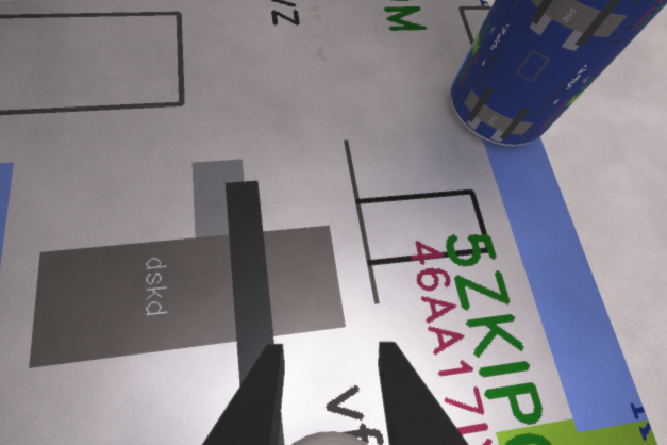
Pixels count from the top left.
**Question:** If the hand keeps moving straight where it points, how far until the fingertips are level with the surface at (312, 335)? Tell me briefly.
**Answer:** Roughly 1.5 in ahead of the tips.

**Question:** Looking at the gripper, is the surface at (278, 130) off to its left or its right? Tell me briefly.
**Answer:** Pretty sure it's left.

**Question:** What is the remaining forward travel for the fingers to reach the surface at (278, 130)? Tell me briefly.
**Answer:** 4.4 in in the pointing direction.

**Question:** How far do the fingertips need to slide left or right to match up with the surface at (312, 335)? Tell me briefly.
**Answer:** 0.3 in left or so.

